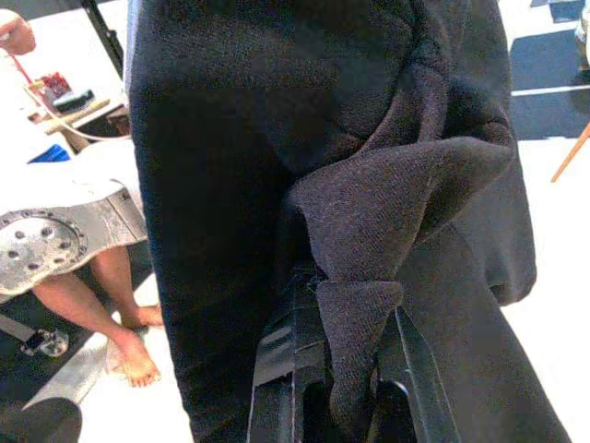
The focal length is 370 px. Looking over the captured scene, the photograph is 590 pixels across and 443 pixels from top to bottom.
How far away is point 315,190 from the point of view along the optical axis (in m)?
0.075

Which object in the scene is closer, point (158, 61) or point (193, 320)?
point (158, 61)

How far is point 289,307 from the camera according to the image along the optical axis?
0.079m

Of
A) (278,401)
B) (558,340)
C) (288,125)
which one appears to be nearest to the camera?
(278,401)

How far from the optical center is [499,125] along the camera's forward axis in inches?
3.43

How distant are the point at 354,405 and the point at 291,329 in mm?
18

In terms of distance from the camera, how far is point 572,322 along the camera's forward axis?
34.70 inches

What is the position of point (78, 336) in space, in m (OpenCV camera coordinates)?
(-0.599, 0.331, 1.032)

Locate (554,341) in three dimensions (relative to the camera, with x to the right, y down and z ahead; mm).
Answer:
(603, 289, 862)

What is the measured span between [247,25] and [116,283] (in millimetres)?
1051

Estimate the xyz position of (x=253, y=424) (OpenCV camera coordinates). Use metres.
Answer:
(-0.007, 0.034, 0.060)

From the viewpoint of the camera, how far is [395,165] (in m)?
0.066

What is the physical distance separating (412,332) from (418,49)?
6.1 centimetres

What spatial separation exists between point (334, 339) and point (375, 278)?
1.3cm

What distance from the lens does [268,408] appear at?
60mm

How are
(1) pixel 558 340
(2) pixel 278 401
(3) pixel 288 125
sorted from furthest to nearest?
(1) pixel 558 340
(3) pixel 288 125
(2) pixel 278 401

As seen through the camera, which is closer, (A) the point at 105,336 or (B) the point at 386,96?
(B) the point at 386,96

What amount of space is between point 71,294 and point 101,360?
20.3 centimetres

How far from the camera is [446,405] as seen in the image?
2.42 inches

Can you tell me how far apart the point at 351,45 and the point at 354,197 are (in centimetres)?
3.5

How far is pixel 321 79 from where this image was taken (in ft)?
0.261

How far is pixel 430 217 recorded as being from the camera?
0.078 metres
